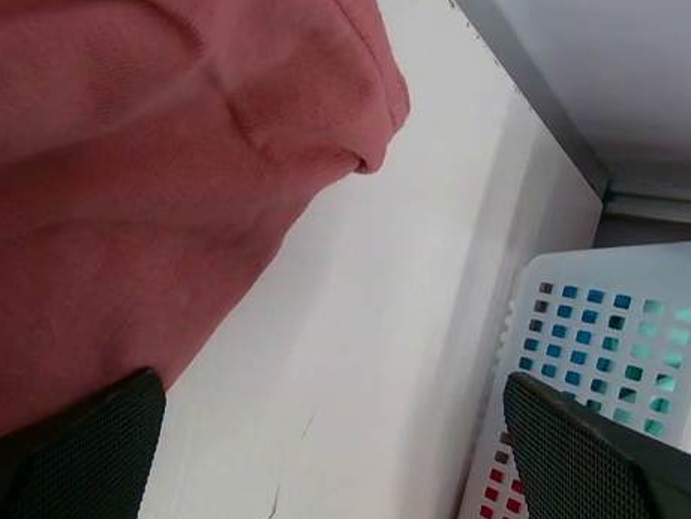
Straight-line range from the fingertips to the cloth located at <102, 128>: 0.077 metres.
